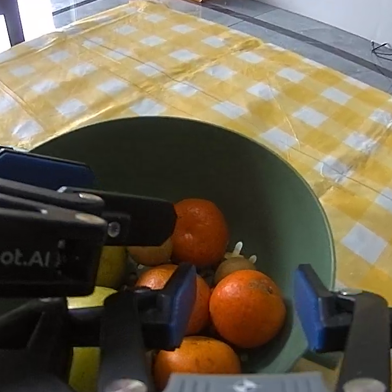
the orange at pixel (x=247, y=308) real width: 4.2 centimetres
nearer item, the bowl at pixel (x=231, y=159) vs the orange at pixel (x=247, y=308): the orange
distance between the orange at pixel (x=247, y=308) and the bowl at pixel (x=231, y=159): 9.8 centimetres
